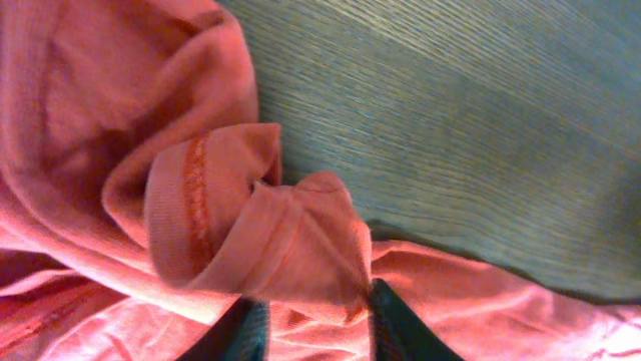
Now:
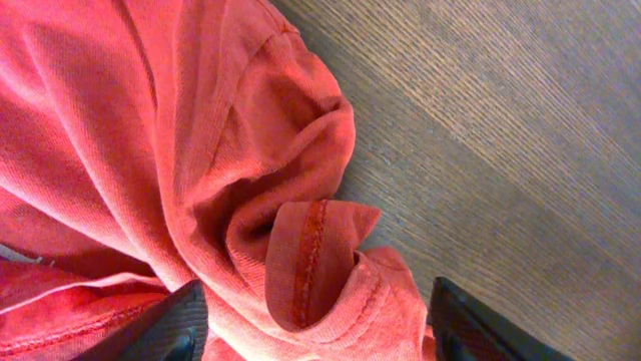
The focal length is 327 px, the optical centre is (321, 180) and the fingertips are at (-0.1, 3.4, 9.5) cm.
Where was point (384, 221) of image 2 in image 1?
[323, 145]
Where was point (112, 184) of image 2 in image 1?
out of view
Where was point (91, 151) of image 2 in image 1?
out of view
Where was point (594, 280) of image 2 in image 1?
[561, 153]
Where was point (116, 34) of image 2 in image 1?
out of view
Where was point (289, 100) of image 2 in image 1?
[152, 27]
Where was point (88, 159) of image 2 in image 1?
out of view
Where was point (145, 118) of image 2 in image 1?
out of view
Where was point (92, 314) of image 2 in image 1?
[17, 324]
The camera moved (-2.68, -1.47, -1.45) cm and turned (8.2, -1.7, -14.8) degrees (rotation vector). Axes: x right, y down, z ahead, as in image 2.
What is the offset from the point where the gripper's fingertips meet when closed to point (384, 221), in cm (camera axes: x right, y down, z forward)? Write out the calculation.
In image 1: (323, 145)
Lens distortion: small
Corrected for the turn = (323, 145) rotated by (-8.2, 1.7, 14.8) degrees = (335, 194)
Parallax in x = 335 - 384 = -49 px
Pixels from centre = 335 - 321 = 14 px
Depth = (focal length * move right - pixels from centre * move ahead) / parallax = (327 * (-2.68) - 14 * (-1.45)) / (-49) = (-876.36 - (-20.3)) / (-49) = -856.06 / (-49) = 17.5 cm
Right of the camera = (x - centre x) * depth / focal length = (384 - 321) * 17.5 / 327 = 3.4 cm
Down from the camera = (y - centre y) * depth / focal length = (221 - 180) * 17.5 / 327 = 2.2 cm
From the fingertips = (right, down, depth) - fingertips = (3.4, 2.2, 17.5) - (-0.1, 3.4, 9.5) = (3.5, -1.2, 8.0) cm
Is that point where the fingertips would close? no
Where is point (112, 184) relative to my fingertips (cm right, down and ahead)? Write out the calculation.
In image 1: out of view, so can't triangulate
Estimated depth ~ 11.8 cm
Right of the camera ~ -7.7 cm
Down from the camera ~ 0.1 cm
From the fingertips = (right, down, depth) - fingertips = (-7.7, 0.1, 11.8) - (-0.1, 3.4, 9.5) = (-7.6, -3.3, 2.3) cm
Is that point where the fingertips would close? no
